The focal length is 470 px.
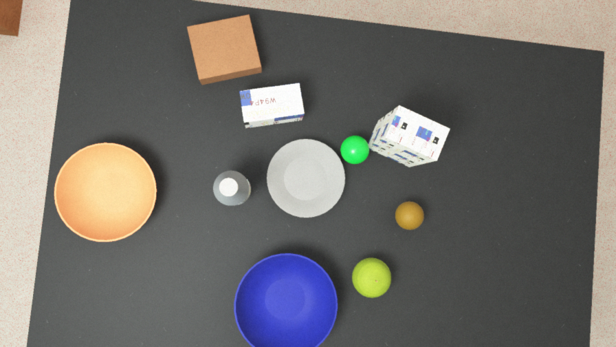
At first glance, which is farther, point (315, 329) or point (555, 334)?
point (555, 334)

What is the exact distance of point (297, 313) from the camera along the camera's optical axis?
0.939 meters

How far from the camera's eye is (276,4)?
1.894 metres

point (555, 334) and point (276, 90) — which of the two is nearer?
point (276, 90)

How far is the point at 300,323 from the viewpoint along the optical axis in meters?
0.934

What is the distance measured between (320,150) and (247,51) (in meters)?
0.242

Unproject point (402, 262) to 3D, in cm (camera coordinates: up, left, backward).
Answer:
(-18.3, -19.5, -96.8)

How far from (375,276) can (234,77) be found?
0.482m

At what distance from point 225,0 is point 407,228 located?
134.5 cm

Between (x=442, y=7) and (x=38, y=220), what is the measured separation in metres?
1.803

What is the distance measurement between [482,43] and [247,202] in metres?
0.604

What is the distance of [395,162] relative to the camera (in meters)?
0.979

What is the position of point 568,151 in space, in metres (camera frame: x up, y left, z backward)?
(0.047, -0.562, -1.013)

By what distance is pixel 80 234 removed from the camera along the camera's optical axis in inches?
34.00

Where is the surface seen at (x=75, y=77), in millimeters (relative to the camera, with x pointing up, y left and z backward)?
(190, 460, -933)

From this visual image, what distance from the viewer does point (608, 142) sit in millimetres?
1984

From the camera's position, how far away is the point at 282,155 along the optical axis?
94.3 cm

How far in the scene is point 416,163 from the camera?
0.913 m

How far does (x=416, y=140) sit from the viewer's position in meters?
0.818

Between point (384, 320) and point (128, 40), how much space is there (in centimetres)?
76.7

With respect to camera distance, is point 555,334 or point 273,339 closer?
point 273,339
